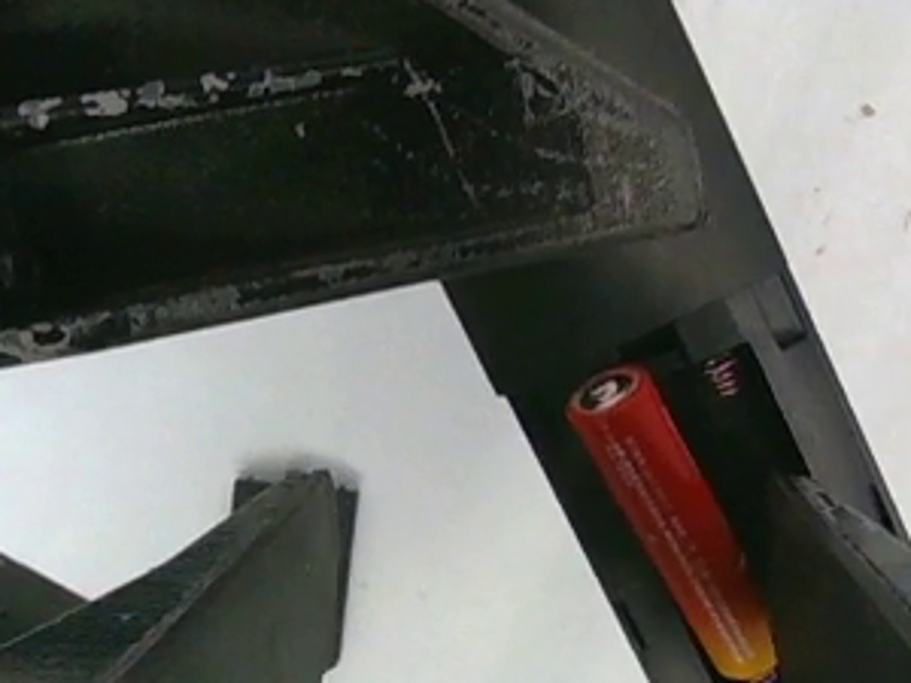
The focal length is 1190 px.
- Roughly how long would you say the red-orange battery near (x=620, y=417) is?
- 1.7 inches end to end.
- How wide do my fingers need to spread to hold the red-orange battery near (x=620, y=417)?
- Maybe 0.4 inches.
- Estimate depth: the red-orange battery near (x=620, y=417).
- 5.4 inches.
